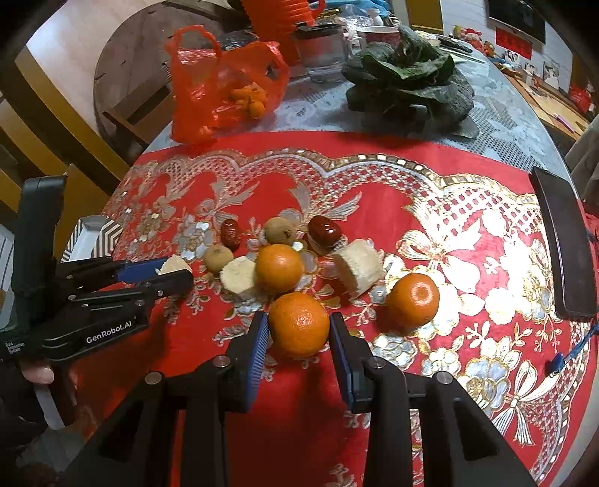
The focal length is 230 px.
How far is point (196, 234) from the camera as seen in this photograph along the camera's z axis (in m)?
0.23

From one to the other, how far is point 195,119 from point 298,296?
1.054 feet

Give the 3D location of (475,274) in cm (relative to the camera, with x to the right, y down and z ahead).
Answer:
(13.1, 1.2, 12.9)

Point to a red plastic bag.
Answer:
(220, 90)

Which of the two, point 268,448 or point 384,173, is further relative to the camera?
point 384,173

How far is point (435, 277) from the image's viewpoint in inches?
5.48

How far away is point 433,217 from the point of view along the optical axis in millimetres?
157

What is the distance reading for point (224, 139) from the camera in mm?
300

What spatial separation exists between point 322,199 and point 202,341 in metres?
0.16

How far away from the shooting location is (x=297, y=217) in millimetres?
196

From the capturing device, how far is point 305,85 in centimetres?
33.5

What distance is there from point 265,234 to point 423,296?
0.12 meters

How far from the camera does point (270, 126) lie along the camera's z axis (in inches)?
11.55

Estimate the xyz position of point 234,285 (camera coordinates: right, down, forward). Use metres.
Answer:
(-0.046, 0.020, 0.166)

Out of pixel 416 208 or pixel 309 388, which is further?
pixel 416 208

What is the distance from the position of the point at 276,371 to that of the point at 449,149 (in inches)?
10.32

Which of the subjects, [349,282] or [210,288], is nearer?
[349,282]

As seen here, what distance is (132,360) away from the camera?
0.18 meters

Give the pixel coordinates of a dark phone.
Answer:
[563, 243]
